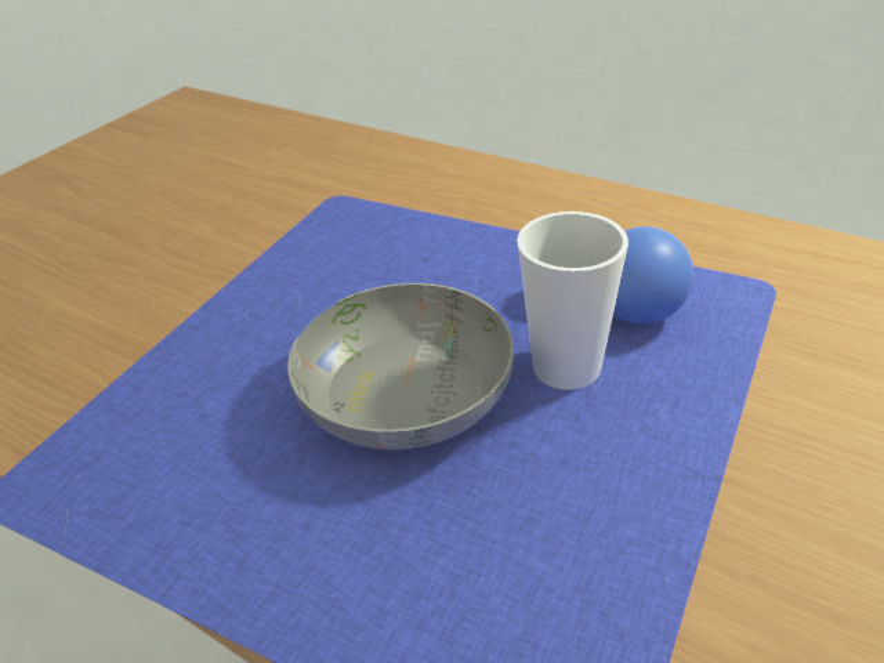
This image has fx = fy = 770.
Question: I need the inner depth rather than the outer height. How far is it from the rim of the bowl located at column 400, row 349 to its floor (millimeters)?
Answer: 32

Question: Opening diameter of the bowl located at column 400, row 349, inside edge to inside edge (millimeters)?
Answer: 140

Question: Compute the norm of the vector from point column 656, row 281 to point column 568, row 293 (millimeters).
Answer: 92

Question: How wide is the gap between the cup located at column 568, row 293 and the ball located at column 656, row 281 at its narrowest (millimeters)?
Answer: 19

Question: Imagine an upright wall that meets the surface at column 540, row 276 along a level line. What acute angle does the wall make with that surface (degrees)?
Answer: 6

